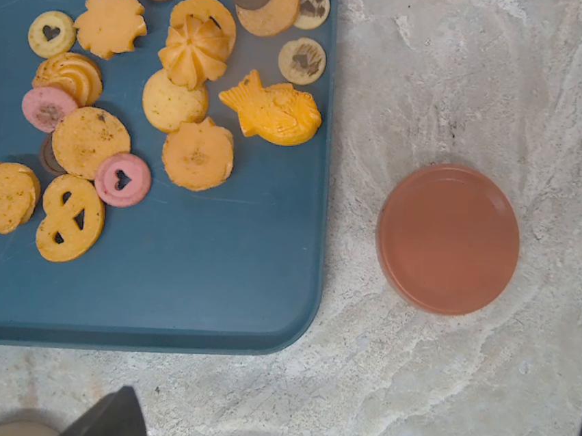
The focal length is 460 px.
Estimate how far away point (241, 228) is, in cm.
28.7
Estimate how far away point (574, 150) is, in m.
0.297
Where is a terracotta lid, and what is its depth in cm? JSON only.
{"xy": [446, 232], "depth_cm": 26.9}
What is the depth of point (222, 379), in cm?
27.2
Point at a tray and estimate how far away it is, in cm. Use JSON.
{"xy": [200, 272], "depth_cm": 28.2}
